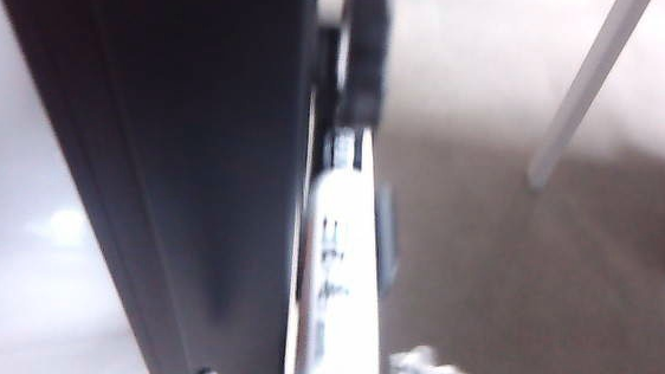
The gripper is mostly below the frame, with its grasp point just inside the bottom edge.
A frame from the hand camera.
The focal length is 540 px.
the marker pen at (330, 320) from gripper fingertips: 0.4 inches
